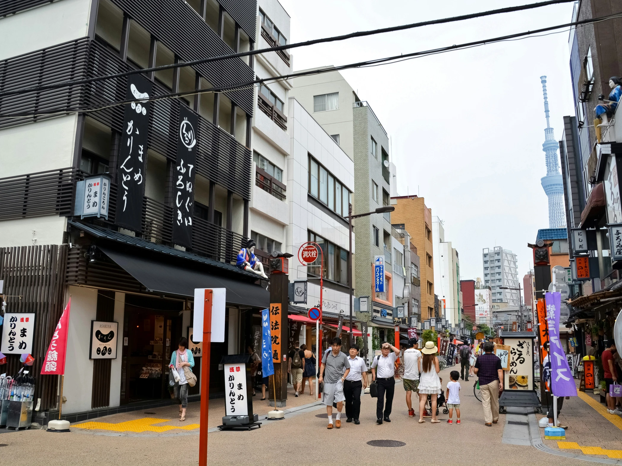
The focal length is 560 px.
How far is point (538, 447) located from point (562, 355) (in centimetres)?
215

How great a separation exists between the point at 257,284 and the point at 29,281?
9.97 m

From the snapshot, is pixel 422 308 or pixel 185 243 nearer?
pixel 185 243

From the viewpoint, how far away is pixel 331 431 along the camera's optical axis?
1185 cm

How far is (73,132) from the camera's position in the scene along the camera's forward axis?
13.9 metres

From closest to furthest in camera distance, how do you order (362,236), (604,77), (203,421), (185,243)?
(203,421) < (185,243) < (604,77) < (362,236)

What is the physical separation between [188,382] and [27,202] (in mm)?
6083

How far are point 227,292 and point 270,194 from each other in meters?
8.35

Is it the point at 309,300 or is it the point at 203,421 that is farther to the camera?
the point at 309,300

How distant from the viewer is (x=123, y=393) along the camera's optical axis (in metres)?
14.8

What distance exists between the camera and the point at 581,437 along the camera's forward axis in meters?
11.1

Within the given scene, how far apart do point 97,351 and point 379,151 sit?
34.7 m

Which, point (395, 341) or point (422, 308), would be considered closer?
point (395, 341)

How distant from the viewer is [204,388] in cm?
734

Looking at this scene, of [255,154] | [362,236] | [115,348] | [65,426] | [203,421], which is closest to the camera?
[203,421]

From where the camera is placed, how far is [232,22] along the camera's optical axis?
23322 mm

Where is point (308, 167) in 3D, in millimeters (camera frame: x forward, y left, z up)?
(29737, 116, 3485)

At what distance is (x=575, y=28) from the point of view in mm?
26764

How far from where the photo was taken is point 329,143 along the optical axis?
109 feet

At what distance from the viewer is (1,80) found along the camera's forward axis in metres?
15.3

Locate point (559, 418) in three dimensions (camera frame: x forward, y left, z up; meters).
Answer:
(13.79, -6.10, -4.58)

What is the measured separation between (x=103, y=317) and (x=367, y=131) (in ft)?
100

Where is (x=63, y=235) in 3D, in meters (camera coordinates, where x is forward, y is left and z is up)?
(13.19, 5.91, -0.06)
